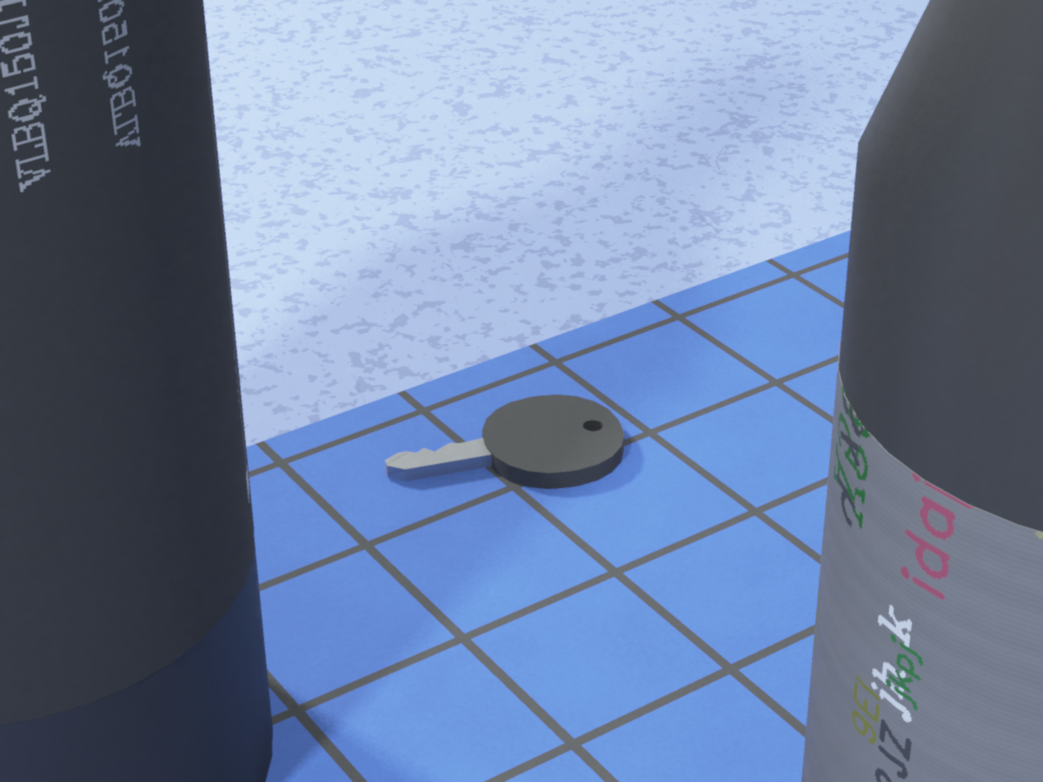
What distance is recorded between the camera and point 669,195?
49.9 cm

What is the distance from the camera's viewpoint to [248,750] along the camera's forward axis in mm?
314

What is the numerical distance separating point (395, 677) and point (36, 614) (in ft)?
0.293

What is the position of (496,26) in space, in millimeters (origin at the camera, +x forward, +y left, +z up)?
(591, 7, 105)

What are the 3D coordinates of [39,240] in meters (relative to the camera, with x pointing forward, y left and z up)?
(0.244, 0.057, 0.018)

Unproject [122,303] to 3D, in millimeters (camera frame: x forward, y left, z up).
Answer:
(256, 50, 11)

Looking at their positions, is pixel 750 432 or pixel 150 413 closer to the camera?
pixel 150 413

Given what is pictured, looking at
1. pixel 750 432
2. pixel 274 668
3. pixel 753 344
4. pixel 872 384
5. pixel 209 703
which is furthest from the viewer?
pixel 753 344

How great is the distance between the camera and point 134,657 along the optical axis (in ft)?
0.924

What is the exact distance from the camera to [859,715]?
215 mm

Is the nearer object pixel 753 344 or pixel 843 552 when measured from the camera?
pixel 843 552

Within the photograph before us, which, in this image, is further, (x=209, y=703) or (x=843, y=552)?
(x=209, y=703)

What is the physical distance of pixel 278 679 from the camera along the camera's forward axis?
34.6 centimetres

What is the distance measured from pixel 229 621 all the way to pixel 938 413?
0.140 metres

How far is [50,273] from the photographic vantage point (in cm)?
24.7

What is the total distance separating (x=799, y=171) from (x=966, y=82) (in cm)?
33.3

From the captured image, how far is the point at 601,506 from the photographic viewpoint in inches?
15.25

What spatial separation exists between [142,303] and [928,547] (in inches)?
4.35

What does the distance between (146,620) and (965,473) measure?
132mm

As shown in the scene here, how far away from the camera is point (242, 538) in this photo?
0.984ft

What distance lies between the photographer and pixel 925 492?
19.3cm

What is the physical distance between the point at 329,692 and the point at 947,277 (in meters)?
0.186

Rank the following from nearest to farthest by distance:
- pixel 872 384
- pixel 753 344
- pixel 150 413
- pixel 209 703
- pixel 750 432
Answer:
pixel 872 384
pixel 150 413
pixel 209 703
pixel 750 432
pixel 753 344
